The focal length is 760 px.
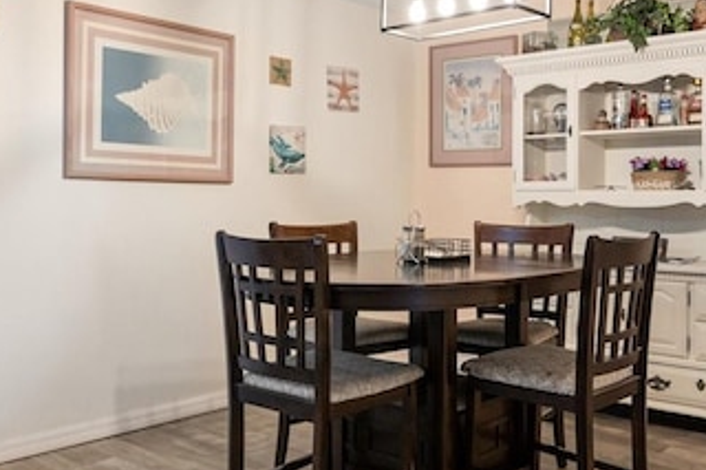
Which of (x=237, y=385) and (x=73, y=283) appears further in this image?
(x=73, y=283)

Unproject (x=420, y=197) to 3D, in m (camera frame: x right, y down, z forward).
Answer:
(0.45, -0.25, 5.06)

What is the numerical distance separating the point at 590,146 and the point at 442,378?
220cm

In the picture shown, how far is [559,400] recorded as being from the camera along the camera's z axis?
212cm

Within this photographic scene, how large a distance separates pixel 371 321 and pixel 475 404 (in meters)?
0.80

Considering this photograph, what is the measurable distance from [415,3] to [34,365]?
218cm

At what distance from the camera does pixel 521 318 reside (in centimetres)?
264

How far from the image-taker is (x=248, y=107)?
4.07 metres

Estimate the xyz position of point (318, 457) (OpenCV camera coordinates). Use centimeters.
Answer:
(-8, 56, 197)

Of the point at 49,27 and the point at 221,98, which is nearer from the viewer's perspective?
the point at 49,27

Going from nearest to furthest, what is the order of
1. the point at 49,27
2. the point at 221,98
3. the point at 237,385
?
the point at 237,385
the point at 49,27
the point at 221,98

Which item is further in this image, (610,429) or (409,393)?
(610,429)

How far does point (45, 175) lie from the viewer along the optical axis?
3.31 meters

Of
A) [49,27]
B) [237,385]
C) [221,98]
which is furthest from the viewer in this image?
[221,98]

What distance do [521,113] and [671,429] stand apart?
70.2 inches

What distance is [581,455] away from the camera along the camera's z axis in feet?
6.74

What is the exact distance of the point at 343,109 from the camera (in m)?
4.58

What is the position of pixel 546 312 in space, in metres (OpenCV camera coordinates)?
(0.83, 0.33, 3.28)

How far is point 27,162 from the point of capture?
10.7ft

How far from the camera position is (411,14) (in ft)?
8.91

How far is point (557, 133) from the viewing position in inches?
161

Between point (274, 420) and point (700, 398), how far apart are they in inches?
78.3

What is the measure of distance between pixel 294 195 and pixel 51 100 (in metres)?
1.45
